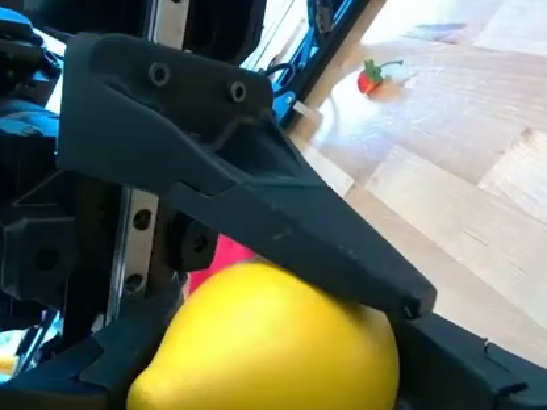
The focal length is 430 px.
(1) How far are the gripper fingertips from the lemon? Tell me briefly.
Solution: My estimate: 4.2 cm.
